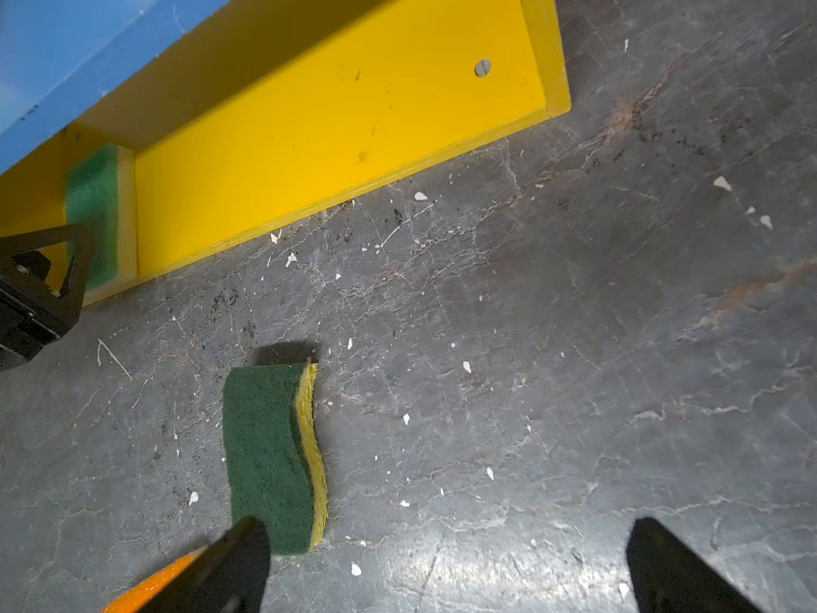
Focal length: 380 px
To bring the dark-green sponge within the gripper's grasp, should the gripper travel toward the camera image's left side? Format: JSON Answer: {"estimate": "yes"}
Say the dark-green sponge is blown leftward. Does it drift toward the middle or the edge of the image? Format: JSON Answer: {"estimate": "the edge"}
